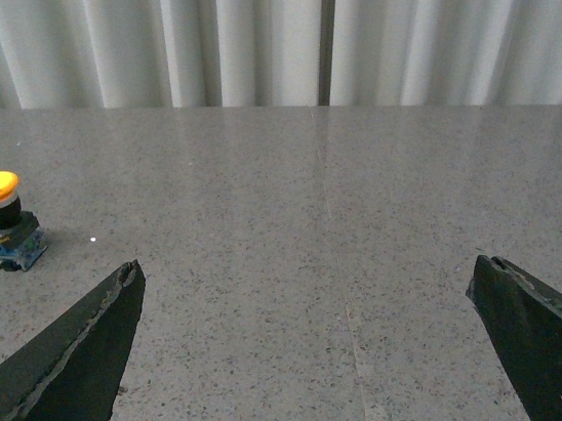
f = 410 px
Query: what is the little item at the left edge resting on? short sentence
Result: It is resting on the speckled grey surface.
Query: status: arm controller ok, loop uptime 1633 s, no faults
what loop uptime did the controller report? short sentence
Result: The reported loop uptime is 1633 s.
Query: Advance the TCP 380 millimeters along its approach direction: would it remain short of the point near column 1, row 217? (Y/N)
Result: N
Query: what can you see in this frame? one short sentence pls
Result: A speckled grey surface, a pale pleated curtain, two dark gripper fingers and a small dark object with an orange-yellow top.
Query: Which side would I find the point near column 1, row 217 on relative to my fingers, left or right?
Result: left
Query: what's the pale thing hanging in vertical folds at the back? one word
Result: Curtain
